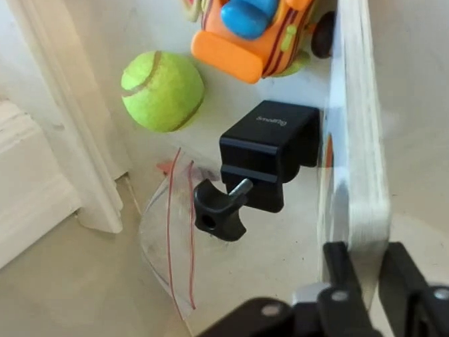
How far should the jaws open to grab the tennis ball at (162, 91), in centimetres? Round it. 6cm
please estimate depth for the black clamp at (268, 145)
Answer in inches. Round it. 13in
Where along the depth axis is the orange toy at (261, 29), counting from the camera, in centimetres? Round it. 29cm
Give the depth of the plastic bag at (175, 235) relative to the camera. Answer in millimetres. 414mm
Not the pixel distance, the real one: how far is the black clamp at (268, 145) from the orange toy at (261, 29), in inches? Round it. 3in
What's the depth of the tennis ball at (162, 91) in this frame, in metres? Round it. 0.37m
